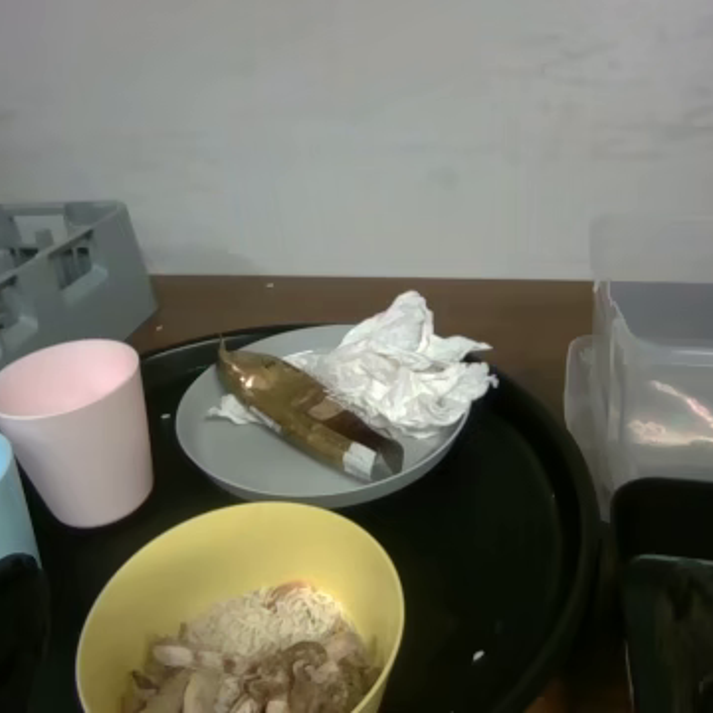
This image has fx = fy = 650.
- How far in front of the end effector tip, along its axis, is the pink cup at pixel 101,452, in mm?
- 202 mm
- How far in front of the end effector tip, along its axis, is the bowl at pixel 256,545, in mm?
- 159 mm
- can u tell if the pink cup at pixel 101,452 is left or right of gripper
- left
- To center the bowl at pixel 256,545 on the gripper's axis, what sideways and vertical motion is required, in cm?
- left: 4.3 cm / down: 13.0 cm
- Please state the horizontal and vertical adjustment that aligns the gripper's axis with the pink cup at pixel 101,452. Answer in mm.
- left: 126 mm / down: 108 mm
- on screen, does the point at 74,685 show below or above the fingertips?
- below
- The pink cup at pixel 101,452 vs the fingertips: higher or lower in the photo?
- higher
